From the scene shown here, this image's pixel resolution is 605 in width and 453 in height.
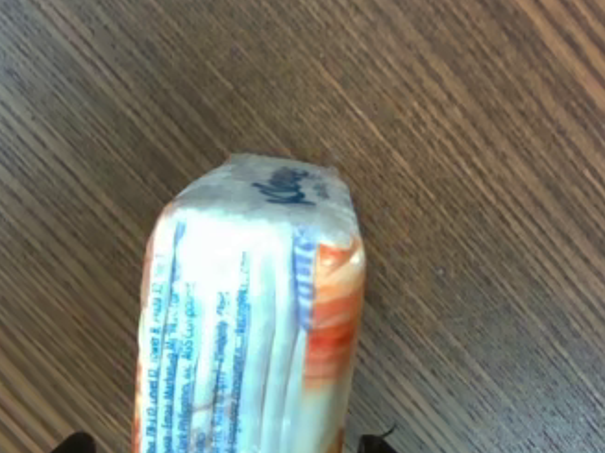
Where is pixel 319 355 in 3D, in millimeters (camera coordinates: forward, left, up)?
(70, -2, -15)

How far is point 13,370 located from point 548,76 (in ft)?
0.414

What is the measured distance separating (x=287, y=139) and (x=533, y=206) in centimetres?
4.8

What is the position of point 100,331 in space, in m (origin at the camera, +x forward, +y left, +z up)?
(0.127, 0.044, -0.023)

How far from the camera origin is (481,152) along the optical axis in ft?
0.388

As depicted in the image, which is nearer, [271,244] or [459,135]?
[271,244]

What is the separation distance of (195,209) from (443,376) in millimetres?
79

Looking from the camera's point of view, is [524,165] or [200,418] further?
[524,165]

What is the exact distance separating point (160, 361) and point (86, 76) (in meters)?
0.069

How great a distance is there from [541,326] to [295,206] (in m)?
0.075

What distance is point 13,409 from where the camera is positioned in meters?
0.132

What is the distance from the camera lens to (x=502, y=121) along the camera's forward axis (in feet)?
0.384

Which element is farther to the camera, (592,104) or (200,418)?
(592,104)

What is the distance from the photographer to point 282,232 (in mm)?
68

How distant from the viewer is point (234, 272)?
0.067 metres

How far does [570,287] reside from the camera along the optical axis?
0.124m

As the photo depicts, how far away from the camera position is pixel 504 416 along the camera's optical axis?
5.12 inches

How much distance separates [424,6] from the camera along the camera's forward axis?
113 mm

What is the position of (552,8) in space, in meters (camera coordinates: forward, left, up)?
(0.113, -0.043, 0.038)

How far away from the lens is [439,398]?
0.129 meters

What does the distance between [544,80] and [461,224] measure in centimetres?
3.0
